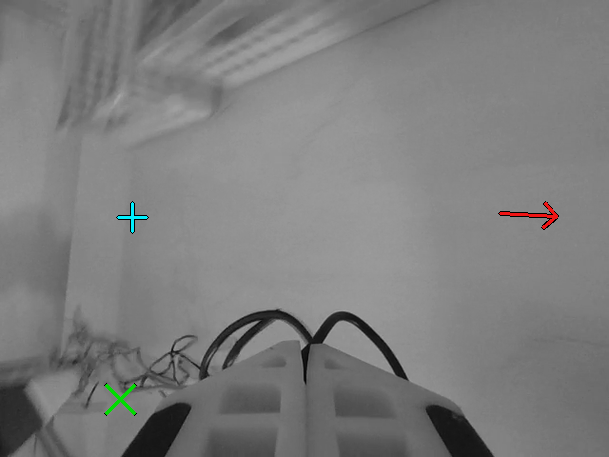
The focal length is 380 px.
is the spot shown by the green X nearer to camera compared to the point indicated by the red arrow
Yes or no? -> No.
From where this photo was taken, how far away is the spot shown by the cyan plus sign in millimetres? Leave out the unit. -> 447
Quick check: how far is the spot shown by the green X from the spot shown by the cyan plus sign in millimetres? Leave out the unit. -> 210
